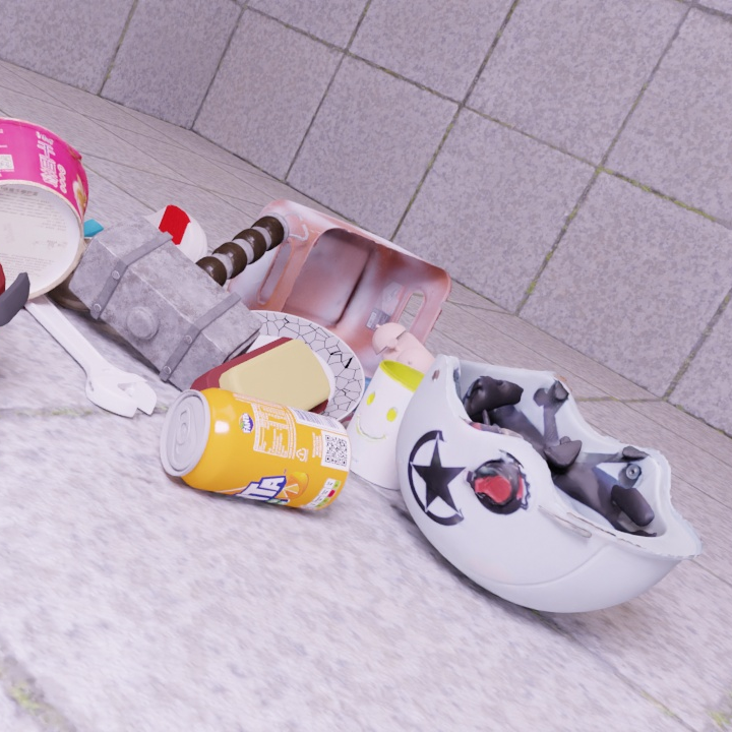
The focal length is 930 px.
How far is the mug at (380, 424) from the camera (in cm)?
93.8
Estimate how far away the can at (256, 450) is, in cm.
74.4
